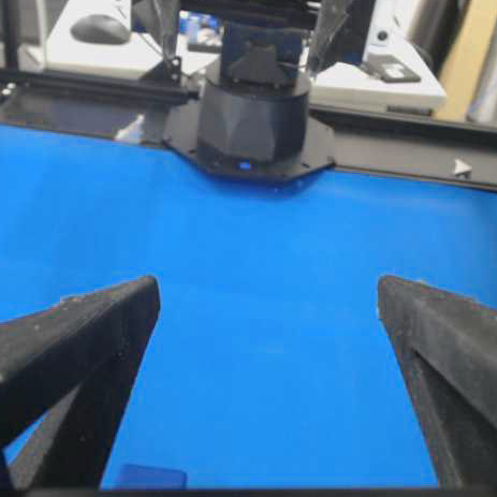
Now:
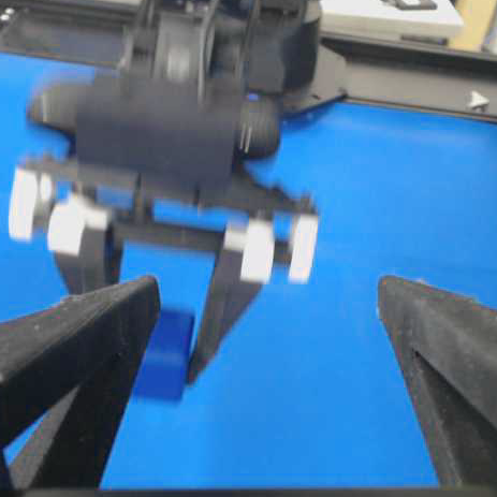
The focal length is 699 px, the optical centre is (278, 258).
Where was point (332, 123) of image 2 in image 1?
[321, 191]
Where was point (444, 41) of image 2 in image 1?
[429, 112]
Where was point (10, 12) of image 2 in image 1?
[11, 86]
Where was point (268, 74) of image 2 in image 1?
[259, 144]
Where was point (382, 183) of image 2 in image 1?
[370, 247]
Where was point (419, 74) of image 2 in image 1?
[404, 143]
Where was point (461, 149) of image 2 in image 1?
[446, 214]
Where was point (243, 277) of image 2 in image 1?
moved
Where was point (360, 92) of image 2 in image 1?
[347, 161]
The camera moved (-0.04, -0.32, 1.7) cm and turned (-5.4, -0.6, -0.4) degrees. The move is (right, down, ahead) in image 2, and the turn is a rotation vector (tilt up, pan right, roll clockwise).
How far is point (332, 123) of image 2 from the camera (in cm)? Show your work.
Match in image 1: (321, 191)
Lens distortion: small
With the camera's turn undone = (321, 191) rotated by (5.4, 0.6, 0.4) degrees = (330, 124)
Shift in x = 330 − 332 = -2 px, too small to triangulate
Estimated depth ≈ 75.2 cm
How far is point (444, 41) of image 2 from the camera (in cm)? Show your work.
Match in image 1: (429, 112)
Lens distortion: small
With the camera's turn undone = (429, 112) rotated by (5.4, 0.6, 0.4) degrees = (442, 42)
Shift in x = 442 − 444 = -2 px, too small to triangulate
Estimated depth ≈ 117.8 cm
